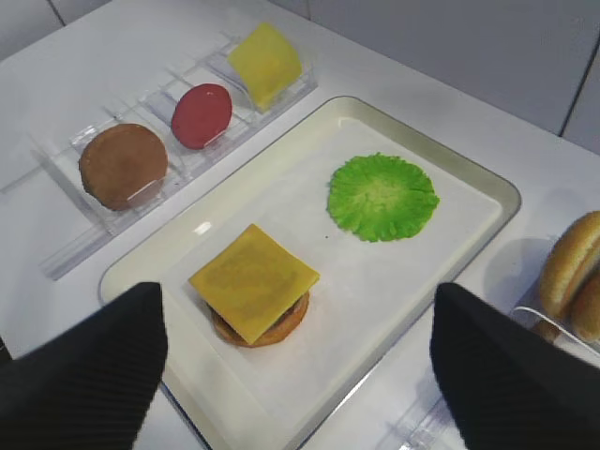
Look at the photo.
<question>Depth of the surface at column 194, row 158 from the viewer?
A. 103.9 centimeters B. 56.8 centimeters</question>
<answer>B.</answer>
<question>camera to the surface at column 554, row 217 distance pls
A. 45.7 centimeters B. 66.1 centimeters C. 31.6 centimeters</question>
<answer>A.</answer>
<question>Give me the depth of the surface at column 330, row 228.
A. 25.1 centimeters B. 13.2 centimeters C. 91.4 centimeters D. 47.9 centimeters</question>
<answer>D.</answer>
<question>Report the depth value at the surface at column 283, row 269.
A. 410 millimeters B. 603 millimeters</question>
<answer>A.</answer>
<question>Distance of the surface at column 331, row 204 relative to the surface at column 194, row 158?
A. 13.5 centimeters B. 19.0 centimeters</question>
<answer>B.</answer>
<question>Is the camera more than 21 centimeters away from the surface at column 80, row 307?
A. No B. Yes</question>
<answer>B.</answer>
